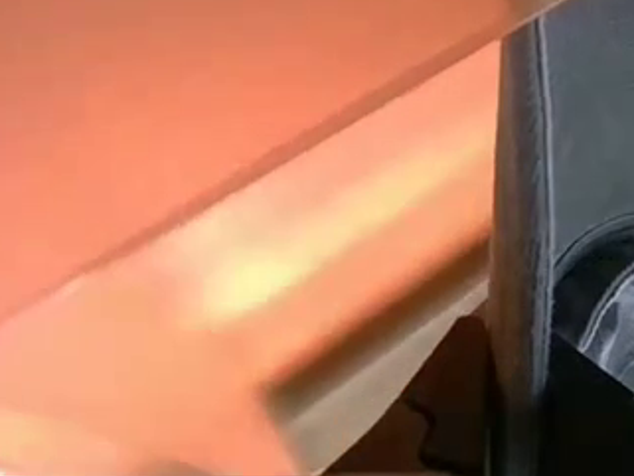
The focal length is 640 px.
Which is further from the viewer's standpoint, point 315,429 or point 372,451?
point 315,429

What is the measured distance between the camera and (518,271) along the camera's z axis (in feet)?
0.275

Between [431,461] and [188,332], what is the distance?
17.8 cm

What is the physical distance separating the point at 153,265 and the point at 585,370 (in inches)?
5.50

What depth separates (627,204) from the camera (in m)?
0.139

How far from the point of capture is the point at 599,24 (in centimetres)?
12.7

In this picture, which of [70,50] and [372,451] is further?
[70,50]

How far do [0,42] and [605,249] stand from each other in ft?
0.403

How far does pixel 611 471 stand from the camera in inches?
2.18

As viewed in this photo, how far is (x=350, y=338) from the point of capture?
1.022 feet

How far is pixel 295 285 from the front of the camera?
0.818 ft

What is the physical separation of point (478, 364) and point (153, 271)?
130mm

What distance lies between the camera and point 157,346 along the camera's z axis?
0.219 metres

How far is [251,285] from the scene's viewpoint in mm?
233

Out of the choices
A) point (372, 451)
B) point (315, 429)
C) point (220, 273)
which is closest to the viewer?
point (372, 451)

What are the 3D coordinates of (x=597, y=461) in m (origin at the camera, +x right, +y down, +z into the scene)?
(0.027, 0.021, 0.058)

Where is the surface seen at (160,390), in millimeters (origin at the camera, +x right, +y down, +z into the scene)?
(-52, 52, 234)

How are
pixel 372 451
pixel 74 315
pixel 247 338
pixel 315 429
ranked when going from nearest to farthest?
1. pixel 372 451
2. pixel 74 315
3. pixel 247 338
4. pixel 315 429

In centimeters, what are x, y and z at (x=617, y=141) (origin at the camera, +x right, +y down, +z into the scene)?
(6.8, -2.2, 13.6)

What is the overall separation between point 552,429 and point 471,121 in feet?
0.571

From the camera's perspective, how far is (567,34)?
0.414 ft

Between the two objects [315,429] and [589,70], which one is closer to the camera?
[589,70]
